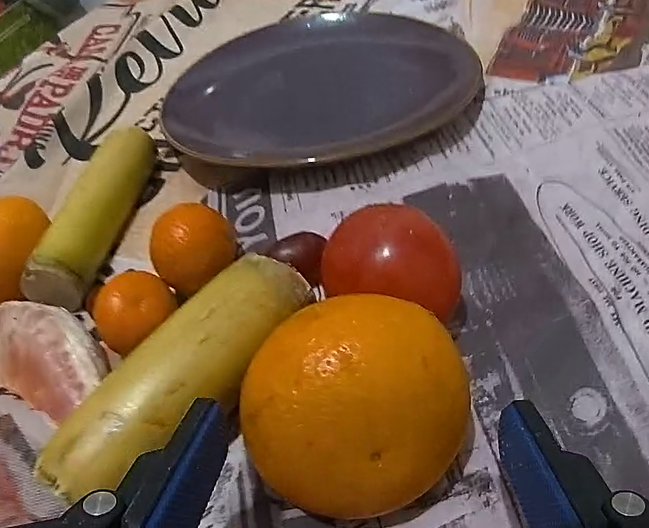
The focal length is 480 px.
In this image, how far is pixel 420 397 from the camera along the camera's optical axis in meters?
0.109

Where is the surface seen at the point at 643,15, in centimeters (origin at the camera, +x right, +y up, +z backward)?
(27.9, 23.0, -31.4)

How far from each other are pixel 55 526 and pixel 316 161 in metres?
0.177

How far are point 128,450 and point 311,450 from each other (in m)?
0.055

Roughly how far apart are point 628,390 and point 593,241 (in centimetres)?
6.9

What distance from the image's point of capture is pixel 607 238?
0.175 meters

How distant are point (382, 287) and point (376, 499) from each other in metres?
0.064

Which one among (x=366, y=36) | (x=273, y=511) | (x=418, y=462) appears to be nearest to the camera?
(x=418, y=462)

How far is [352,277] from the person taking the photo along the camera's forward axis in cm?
15.1

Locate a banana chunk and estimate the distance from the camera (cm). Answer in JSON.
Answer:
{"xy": [175, 374], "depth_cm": 13.2}

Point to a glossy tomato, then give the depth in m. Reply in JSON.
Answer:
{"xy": [390, 263], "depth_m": 0.147}

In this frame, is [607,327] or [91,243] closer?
[607,327]

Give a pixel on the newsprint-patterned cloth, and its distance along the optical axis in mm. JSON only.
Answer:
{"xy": [644, 243], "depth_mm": 168}

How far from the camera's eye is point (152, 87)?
34.9 centimetres

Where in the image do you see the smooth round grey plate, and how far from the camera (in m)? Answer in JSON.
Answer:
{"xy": [325, 97], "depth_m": 0.279}

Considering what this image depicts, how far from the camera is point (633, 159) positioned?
0.657 ft

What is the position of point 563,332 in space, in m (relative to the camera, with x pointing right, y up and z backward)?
(0.085, -0.024, -0.154)

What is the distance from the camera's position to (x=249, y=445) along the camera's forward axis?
11.9 cm

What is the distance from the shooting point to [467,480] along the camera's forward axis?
12.9 centimetres

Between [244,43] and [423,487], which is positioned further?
[244,43]

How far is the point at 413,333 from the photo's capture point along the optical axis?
0.115 metres
